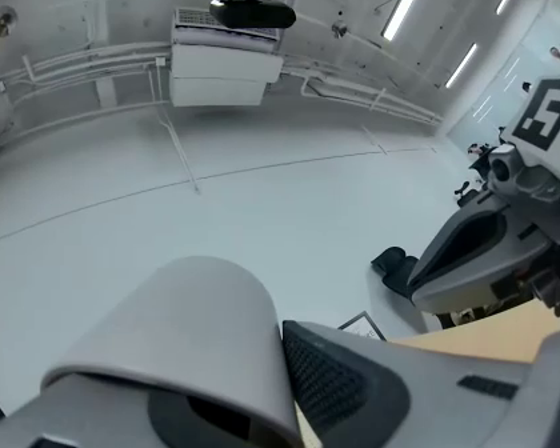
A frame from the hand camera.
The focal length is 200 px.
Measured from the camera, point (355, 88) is 212.7 cm away.
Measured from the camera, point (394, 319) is 126.1 cm away.
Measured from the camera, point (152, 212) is 110.2 cm away.
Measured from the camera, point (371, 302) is 127.5 cm away.
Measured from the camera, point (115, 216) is 99.9 cm away.
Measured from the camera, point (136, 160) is 124.8 cm away.
